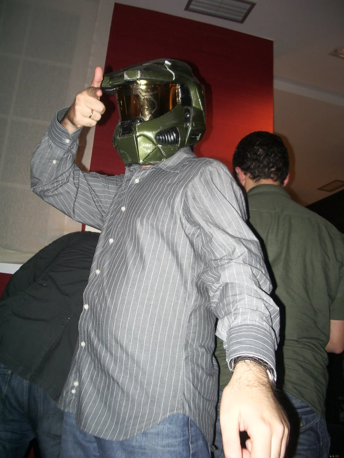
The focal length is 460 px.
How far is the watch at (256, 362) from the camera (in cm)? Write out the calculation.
Edge pixels: (230, 361), (275, 374)
Physical span ≈ 7.0 cm
Span in pixels = √((275 − 230)² + (374 − 361)²) = 47 px
Distance = focal length × physical span ÷ span in pixels = 460 × 7.0 ÷ 47 = 68.5 cm
